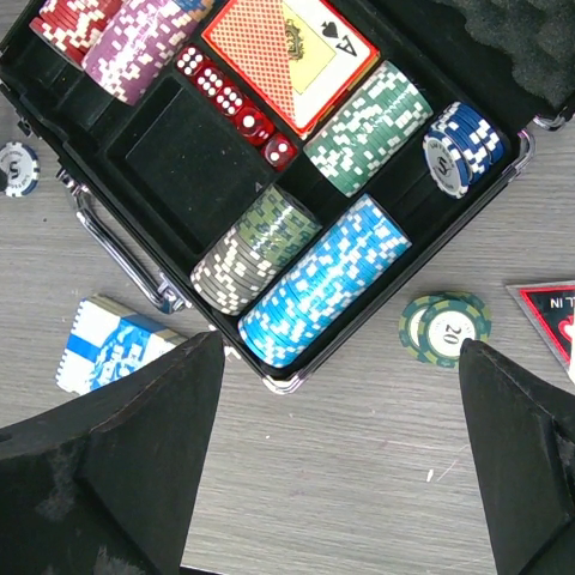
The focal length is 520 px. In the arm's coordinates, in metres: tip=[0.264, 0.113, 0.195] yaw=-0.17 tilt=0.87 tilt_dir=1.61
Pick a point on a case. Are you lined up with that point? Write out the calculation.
Case: pixel (519, 56)
Going straight down, the gripper lands at: (407, 309)
Error right in the image ≈ 0.059 m
Error up in the image ≈ 0.129 m
Image right, in the arm's axes = (cos(yaw), sin(yaw)) = (cos(-0.17), sin(-0.17)) = (0.986, -0.169)
Image up, in the arm's axes = (-sin(yaw), cos(yaw)) = (0.169, 0.986)
Move = error right · image right + error up · image up = 0.059 · (0.986, -0.169) + 0.129 · (0.169, 0.986) = (0.080, 0.117) m
Target = tip + move = (0.264, 0.113) + (0.080, 0.117) = (0.344, 0.230) m
Distance to move = √(0.080² + 0.117²) = 0.142 m
Lined up (within 0.02 m)? 0.142 ≥ 0.02, so no
